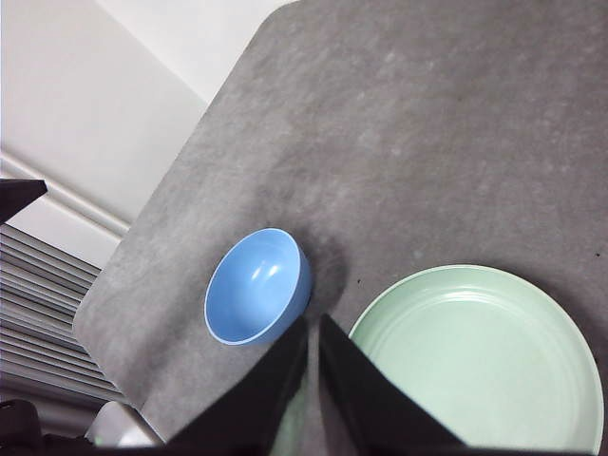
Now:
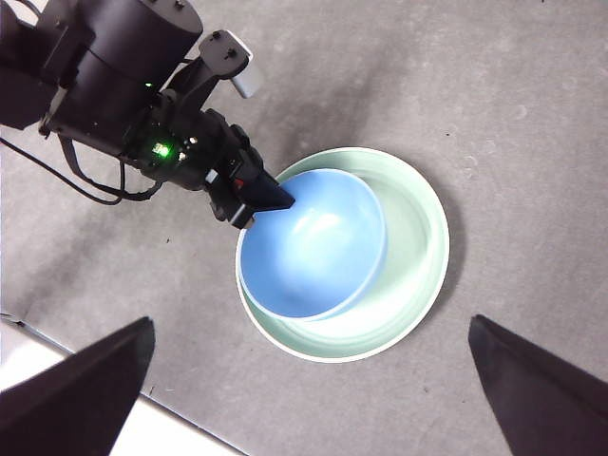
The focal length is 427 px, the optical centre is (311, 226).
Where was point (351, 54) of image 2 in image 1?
[473, 157]
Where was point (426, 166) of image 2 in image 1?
[570, 293]
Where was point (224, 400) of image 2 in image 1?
out of view
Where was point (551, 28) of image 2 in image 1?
out of view
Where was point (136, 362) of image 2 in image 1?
on the gripper
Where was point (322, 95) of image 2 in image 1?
[440, 201]
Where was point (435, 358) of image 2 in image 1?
out of view
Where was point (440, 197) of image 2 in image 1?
[591, 335]
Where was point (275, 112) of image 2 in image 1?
[387, 218]
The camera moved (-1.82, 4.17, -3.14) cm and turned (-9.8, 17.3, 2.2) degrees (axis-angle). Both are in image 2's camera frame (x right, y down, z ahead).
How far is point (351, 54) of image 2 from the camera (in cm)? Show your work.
In image 1: (473, 157)
Lens distortion: small
Without the rotation = (473, 157) rotated by (9.8, -17.3, -2.2) degrees = (336, 82)
Shift in y = 82 - 54 = 28 px
Pixels from centre = 82 - 226 = -144 px
Depth = (focal length × move down - pixels from centre × move ahead) / shift = (427 × 4.17 - (-144) × (-3.14)) / 28 = (1780.59 - 452.16) / 28 = 1328.43 / 28 = 47.4 cm
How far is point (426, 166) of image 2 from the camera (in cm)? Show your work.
In image 1: (570, 293)
Lens distortion: small
Without the rotation = (570, 293) rotated by (9.8, -17.3, -2.2) degrees = (416, 209)
Shift in y = 209 - 166 = 43 px
Pixels from centre = 209 - 226 = -17 px
Depth = (focal length × move down - pixels from centre × move ahead) / shift = (427 × 4.17 - (-17) × (-3.14)) / 43 = (1780.59 - 53.38) / 43 = 1727.21 / 43 = 40.2 cm
